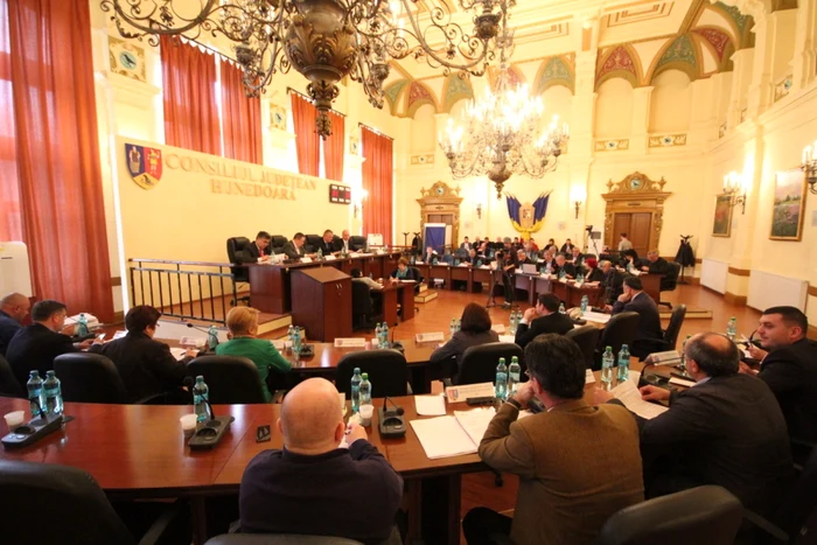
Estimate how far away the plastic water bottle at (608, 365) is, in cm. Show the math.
Opposite edges: (609, 346), (606, 390)
Physical span ≈ 29.6 cm
Span in pixels = √((609 − 606)² + (390 − 346)²) = 44 px
Focal length ≈ 380 px
Distance = focal length × physical span / span in pixels = 380 × 29.6 / 44 = 255.6 cm
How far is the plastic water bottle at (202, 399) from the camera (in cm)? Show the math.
Opposite edges: (198, 375), (204, 424)
Physical span ≈ 24.6 cm
Span in pixels = √((204 − 198)² + (424 − 375)²) = 49 px
Distance = focal length × physical span / span in pixels = 380 × 24.6 / 49 = 190.8 cm
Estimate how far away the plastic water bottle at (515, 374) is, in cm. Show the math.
Opposite edges: (514, 355), (514, 392)
Physical span ≈ 22.9 cm
Span in pixels = 392 − 355 = 37 px
Distance = focal length × physical span / span in pixels = 380 × 22.9 / 37 = 235.2 cm
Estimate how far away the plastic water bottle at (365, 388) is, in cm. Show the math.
Opposite edges: (365, 372), (365, 404)
Physical span ≈ 17.8 cm
Span in pixels = 404 − 372 = 32 px
Distance = focal length × physical span / span in pixels = 380 × 17.8 / 32 = 211.4 cm
